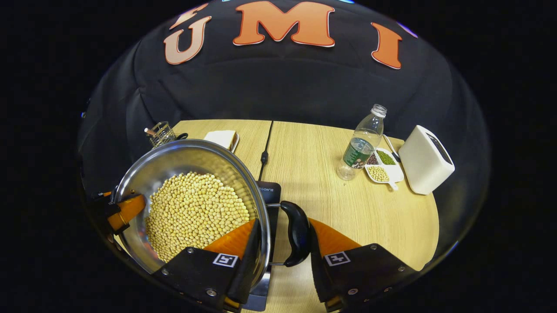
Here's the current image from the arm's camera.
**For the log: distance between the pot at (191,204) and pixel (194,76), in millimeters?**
511mm

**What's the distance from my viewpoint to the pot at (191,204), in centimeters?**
16.4cm

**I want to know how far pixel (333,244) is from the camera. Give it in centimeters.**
7.9cm

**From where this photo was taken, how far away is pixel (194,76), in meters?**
0.359m

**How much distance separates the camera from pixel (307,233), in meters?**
0.107m

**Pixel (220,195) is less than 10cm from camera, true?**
No

